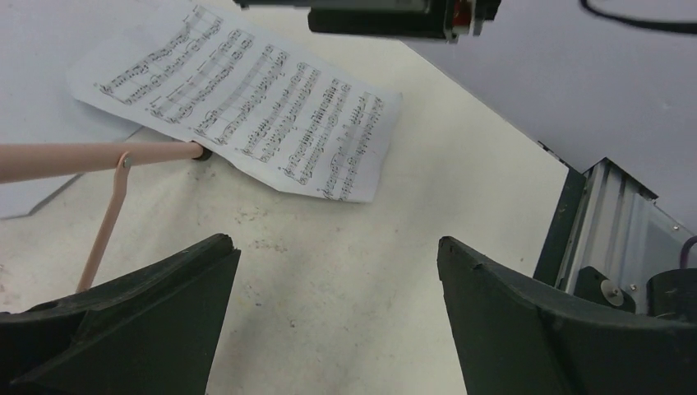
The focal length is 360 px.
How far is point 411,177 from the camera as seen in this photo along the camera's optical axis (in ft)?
1.305

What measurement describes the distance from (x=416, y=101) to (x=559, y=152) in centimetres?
26.2

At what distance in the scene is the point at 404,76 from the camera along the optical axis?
0.479m

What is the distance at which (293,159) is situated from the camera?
1.170 feet

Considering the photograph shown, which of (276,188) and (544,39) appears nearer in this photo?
(276,188)

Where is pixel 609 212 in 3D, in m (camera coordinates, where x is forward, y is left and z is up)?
(0.479, -0.358, -0.015)

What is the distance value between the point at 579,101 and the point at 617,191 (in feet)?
0.466

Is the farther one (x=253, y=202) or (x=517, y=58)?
(x=517, y=58)

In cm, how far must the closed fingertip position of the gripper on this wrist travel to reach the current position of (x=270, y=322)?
16.3

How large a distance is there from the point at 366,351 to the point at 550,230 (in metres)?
0.286

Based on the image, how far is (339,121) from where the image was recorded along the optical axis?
1.326ft

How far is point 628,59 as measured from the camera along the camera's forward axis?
0.431m

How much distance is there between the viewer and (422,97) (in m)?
0.469

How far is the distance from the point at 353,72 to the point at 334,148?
12.8cm

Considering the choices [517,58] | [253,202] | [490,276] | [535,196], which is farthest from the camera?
[517,58]

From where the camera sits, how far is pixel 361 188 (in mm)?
369

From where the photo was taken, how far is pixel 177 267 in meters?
0.102

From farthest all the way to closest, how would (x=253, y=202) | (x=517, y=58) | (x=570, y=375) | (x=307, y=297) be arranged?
(x=517, y=58)
(x=253, y=202)
(x=307, y=297)
(x=570, y=375)

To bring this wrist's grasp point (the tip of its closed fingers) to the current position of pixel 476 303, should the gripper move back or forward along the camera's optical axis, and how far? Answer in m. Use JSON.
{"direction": "back", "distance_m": 0.045}

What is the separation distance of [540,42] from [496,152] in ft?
0.525

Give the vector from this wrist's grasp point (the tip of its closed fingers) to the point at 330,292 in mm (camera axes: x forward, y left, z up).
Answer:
(158, 8, -61)

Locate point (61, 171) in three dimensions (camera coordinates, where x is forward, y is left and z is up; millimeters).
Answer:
(152, 123, 13)

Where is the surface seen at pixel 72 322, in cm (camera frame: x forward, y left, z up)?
(6.3, 4.9, -2.2)

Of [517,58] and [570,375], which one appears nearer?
[570,375]

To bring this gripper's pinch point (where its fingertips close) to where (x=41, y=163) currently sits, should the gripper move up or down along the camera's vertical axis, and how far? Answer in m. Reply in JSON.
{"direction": "up", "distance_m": 0.032}

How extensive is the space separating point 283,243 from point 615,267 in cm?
40.3

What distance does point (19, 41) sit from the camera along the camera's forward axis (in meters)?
0.323
